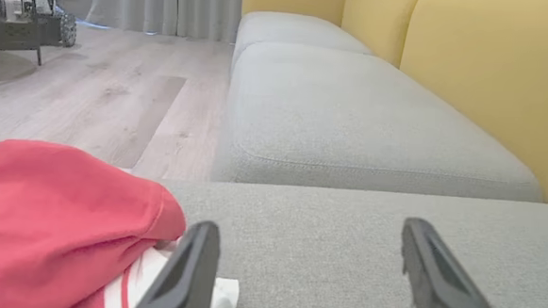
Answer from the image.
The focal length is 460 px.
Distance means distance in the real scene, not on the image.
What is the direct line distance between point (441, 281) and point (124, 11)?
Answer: Roughly 3631 mm.
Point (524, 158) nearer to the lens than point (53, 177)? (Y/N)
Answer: N.
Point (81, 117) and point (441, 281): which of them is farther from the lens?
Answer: Point (81, 117).
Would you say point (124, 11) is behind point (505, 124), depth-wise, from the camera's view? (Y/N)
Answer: Y.
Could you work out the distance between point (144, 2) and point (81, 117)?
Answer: Roughly 1953 mm.
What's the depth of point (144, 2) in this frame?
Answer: Roughly 3362 mm.
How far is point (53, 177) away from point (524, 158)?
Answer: Roughly 814 mm.
